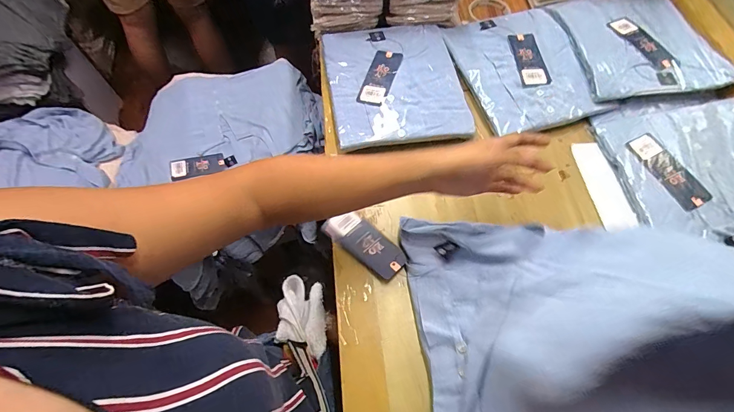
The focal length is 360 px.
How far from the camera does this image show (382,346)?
0.423 meters

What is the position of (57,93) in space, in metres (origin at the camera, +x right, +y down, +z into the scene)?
(-1.208, -0.437, 1.395)

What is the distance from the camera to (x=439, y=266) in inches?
16.76

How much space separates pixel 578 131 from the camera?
56.5 centimetres

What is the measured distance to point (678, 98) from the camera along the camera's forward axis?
55.5 cm

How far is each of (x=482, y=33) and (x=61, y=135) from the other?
105.8 cm

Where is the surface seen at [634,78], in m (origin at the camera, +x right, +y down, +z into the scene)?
(0.415, -0.199, 0.556)

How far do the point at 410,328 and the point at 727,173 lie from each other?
493 millimetres

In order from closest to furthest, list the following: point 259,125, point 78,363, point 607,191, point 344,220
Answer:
point 78,363
point 344,220
point 607,191
point 259,125

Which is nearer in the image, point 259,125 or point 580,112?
point 580,112

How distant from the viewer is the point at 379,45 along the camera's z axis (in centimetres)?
61.8

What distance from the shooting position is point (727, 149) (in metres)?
0.516

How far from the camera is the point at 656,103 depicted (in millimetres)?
558

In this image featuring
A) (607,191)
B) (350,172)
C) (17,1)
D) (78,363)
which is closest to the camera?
(78,363)

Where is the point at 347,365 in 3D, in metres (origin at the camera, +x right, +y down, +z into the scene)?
(-0.022, 0.184, 0.414)

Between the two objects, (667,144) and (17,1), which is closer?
(667,144)

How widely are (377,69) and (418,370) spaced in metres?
0.452

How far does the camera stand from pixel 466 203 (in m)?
0.520

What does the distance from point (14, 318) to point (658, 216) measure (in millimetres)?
641

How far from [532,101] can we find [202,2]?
1397 mm

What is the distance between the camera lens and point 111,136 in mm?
971

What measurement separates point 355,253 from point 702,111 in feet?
1.855

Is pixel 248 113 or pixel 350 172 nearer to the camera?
pixel 350 172
